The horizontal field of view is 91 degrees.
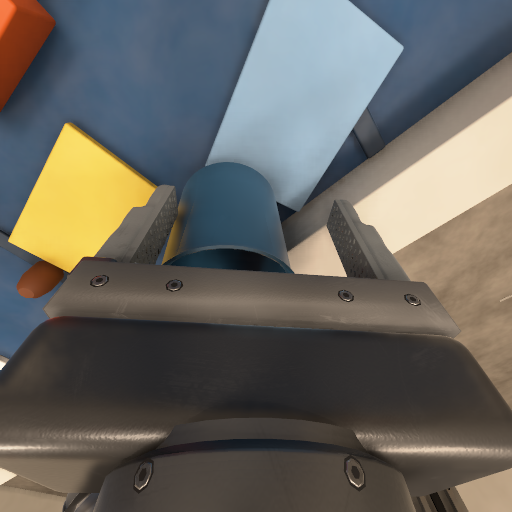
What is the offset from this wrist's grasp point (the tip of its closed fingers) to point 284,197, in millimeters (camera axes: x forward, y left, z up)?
(54, -25, 19)

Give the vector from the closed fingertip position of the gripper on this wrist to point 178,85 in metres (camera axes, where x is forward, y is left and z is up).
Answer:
(0.013, 0.053, 0.087)

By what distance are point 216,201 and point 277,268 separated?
66 millimetres

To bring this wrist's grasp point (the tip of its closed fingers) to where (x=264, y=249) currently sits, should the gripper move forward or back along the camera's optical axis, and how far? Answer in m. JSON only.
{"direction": "back", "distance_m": 0.034}

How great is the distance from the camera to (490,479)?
239.2cm

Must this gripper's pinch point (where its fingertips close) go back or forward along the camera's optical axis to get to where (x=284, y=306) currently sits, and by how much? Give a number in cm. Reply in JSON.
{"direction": "back", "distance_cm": 9.2}

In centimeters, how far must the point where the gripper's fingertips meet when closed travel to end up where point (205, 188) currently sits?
3.4

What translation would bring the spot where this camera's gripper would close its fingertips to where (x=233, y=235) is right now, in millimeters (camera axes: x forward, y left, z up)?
(-35, 11, -21)

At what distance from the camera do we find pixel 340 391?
0.171 feet

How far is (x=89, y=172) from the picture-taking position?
0.20 meters

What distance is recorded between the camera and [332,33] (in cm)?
15.7

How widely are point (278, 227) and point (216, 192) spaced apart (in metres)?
0.04

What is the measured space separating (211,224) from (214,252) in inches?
3.69

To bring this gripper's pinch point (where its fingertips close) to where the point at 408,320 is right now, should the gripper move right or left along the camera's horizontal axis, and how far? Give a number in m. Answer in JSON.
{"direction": "right", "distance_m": 0.043}

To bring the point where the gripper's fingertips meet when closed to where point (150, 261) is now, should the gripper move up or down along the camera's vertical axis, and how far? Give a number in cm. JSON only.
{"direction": "down", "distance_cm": 3.4}

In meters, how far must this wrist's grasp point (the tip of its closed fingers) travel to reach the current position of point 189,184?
0.06

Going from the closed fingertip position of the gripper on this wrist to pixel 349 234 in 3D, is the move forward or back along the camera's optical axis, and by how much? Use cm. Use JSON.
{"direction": "back", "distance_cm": 2.9}

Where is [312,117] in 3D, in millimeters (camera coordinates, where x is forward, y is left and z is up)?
(182, -41, 101)

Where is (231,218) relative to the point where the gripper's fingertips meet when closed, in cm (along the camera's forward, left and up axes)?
(-2.5, 1.3, -1.1)

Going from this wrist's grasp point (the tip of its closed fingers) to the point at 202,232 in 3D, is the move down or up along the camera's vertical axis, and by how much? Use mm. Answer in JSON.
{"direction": "down", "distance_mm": 20}
